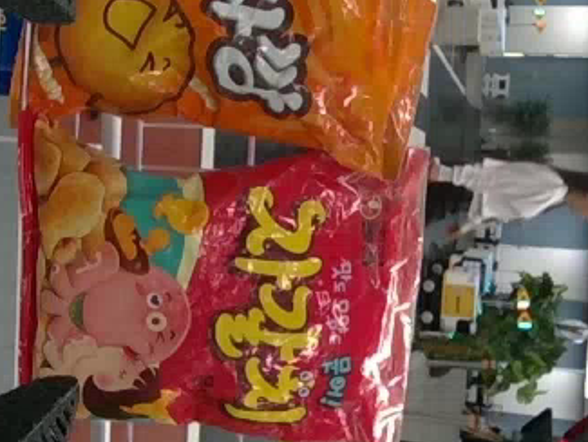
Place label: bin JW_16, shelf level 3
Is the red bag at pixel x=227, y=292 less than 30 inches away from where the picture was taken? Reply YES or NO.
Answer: YES.
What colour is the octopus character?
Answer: The octopus character is pink.
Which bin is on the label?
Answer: The label gives bin JW_16.
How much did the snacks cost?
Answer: Can't tell from the photo.
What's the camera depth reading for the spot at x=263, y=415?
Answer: Depth: 15.0 inches.
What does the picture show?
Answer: Two shiny snack bags with Korean lettering fill the foreground of a sideways view, with a person in a light top and a green plant in the background.
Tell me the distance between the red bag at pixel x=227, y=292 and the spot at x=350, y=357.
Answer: 2.9 inches
